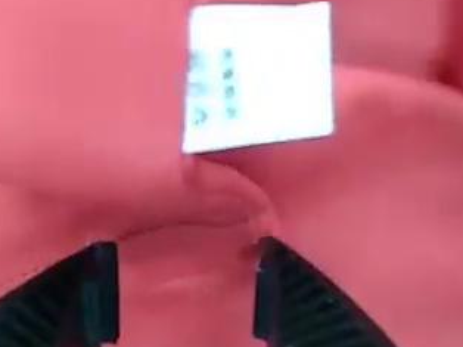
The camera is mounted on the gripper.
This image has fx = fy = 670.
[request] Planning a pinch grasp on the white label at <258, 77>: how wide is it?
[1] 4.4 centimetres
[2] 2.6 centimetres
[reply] 2
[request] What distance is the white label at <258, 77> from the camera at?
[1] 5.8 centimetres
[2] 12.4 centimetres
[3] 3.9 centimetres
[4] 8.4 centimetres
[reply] 2
